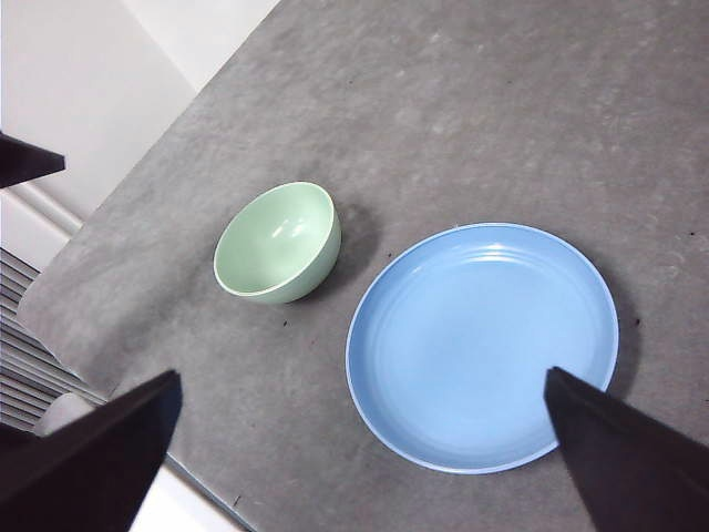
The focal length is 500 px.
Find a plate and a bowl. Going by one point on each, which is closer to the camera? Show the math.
Plate: pixel (482, 344), depth ≈ 38.1 cm
Bowl: pixel (277, 244), depth ≈ 55.1 cm
Comparison: 38.1 < 55.1
Answer: plate
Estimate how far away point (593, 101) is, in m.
0.473
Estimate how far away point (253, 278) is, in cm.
52.6
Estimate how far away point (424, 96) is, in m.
0.590
